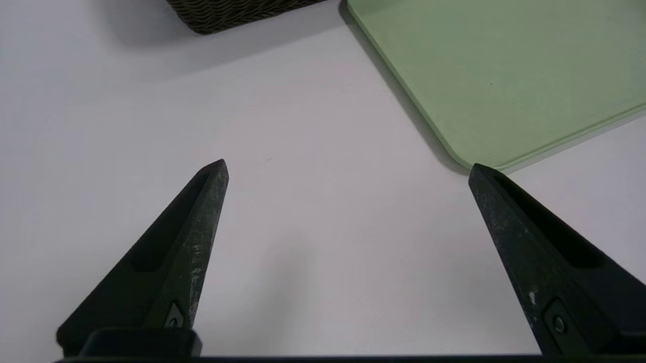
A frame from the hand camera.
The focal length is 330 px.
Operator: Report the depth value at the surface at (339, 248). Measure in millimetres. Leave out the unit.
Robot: 251
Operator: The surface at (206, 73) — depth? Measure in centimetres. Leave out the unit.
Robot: 32.9
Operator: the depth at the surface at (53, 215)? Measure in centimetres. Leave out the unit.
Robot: 26.3
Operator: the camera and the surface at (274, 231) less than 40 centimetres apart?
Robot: yes
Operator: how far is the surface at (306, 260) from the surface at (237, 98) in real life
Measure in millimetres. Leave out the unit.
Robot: 171
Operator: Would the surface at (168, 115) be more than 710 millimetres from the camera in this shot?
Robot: no
